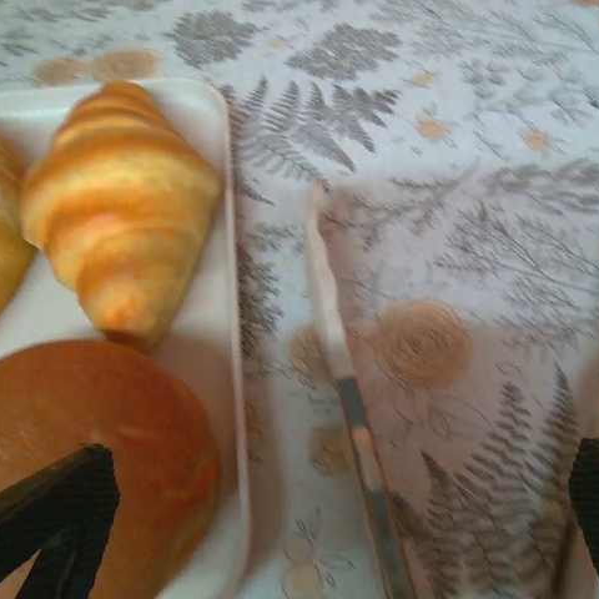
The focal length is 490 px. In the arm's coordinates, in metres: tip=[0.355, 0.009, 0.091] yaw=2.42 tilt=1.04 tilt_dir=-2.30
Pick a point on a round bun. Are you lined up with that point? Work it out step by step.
Round bun: at (84, 424)
Spot straight below the gripper: (342, 528)
Offset right in the picture: about -0.072 m
Offset up in the picture: about 0.019 m
Picture right, in the arm's axes = (cos(yaw), sin(yaw)) = (cos(2.42), sin(2.42)) = (-0.751, 0.661)
Picture up, in the arm's axes = (-sin(yaw), cos(yaw)) = (-0.661, -0.751)
Move = offset right * picture right + offset up * picture up = -0.072 * (-0.751, 0.661) + 0.019 * (-0.661, -0.751) = (0.042, -0.062) m
Target = tip + move = (0.355, 0.009) + (0.042, -0.062) = (0.397, -0.053) m
Distance to move = sqrt(0.042^2 + (-0.062)^2) = 0.075 m
Lined up (within 0.02 m)? 0.075 >= 0.02, so no
